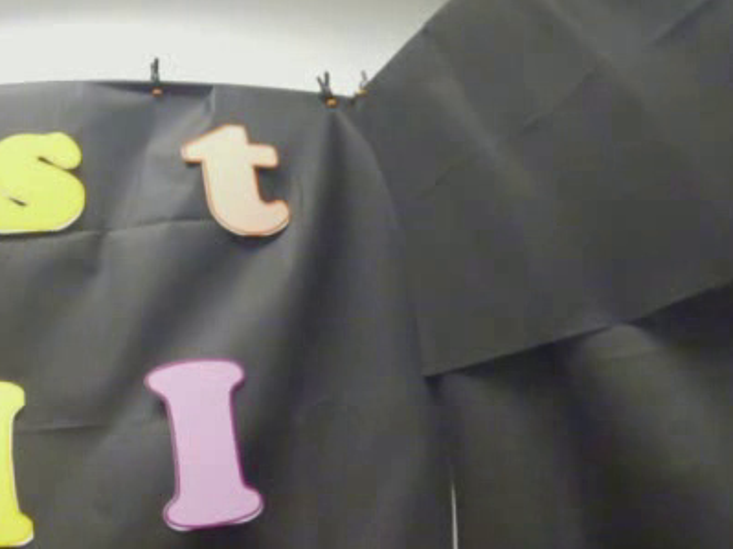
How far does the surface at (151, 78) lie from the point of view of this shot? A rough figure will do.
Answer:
124 cm
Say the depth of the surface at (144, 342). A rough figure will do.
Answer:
90 cm
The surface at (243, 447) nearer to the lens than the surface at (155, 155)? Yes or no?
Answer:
yes
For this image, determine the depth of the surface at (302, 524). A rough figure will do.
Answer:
88 cm
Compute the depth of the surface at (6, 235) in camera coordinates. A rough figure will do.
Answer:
90 cm
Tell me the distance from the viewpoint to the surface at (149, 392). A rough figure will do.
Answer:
87 cm
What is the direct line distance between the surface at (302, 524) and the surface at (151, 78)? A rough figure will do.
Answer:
110 cm
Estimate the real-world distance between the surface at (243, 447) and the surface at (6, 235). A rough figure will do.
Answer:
59 cm
